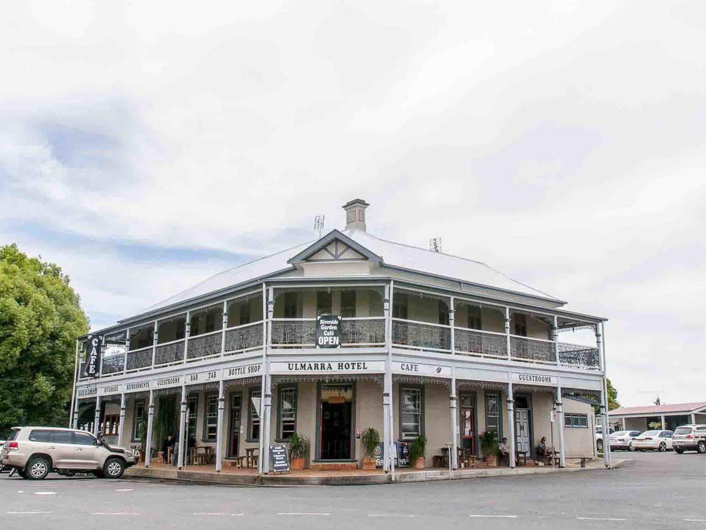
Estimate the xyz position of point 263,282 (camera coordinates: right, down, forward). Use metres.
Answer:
(-2.65, 0.54, 21.93)

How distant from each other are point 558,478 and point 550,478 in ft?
1.03

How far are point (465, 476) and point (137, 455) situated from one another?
13.3 metres

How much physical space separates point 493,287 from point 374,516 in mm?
16528

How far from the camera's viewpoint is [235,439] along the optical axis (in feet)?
84.5

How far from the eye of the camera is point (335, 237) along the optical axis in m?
24.3

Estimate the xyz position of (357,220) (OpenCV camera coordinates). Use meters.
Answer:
(0.19, -1.82, 30.02)

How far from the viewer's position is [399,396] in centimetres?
2372

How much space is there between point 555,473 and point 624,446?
85.6 ft

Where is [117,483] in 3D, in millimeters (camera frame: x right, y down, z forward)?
(-6181, 5742, 19203)

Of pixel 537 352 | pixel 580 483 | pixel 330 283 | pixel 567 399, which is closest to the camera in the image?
pixel 580 483

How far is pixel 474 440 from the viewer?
25532 mm

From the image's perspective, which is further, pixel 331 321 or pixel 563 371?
pixel 563 371

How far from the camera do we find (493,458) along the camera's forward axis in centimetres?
2436

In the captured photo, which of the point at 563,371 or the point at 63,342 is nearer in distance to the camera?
the point at 563,371

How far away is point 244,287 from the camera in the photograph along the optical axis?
75.5 feet

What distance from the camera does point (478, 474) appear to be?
71.8 ft

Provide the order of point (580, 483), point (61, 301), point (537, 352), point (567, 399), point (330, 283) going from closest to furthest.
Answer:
point (580, 483) < point (330, 283) < point (537, 352) < point (567, 399) < point (61, 301)

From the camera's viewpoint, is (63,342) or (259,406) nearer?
(259,406)

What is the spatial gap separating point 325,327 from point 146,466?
9.38 meters

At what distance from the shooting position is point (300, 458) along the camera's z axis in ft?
72.5

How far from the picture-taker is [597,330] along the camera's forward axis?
27.1m

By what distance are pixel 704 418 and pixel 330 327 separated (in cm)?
4280
